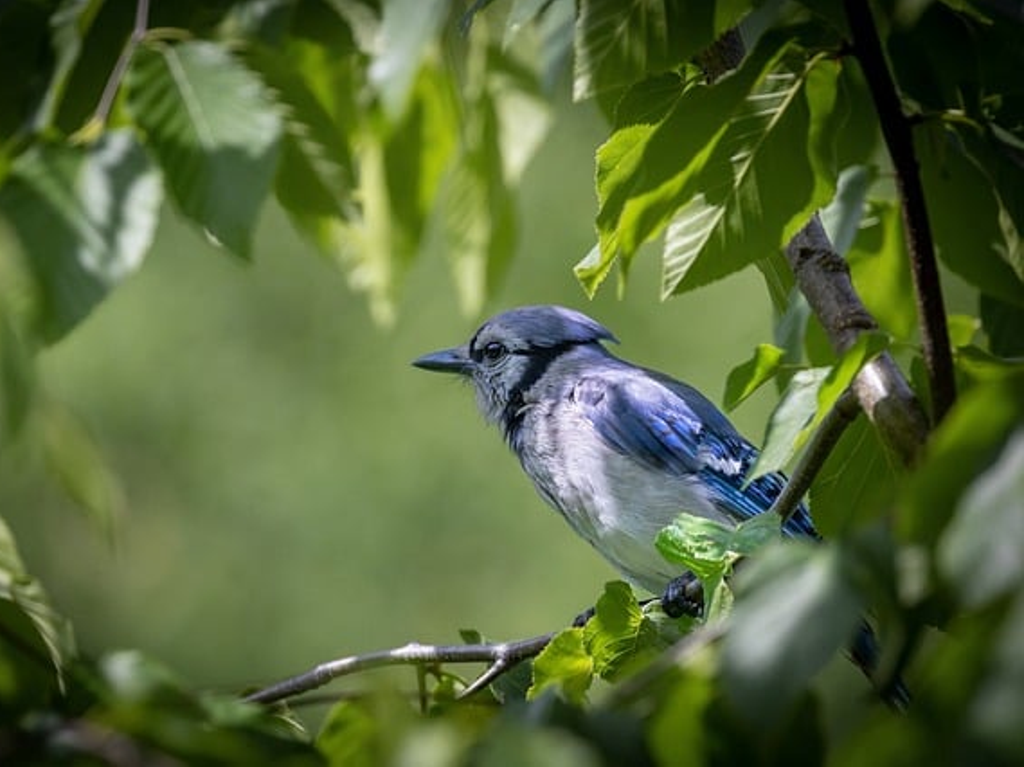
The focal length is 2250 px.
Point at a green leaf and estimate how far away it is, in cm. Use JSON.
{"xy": [722, 168], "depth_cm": 94.8}
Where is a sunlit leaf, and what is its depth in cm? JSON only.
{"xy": [758, 177], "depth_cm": 95.3}
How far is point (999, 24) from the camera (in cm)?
95.8
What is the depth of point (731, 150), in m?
0.949
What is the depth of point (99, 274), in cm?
82.2
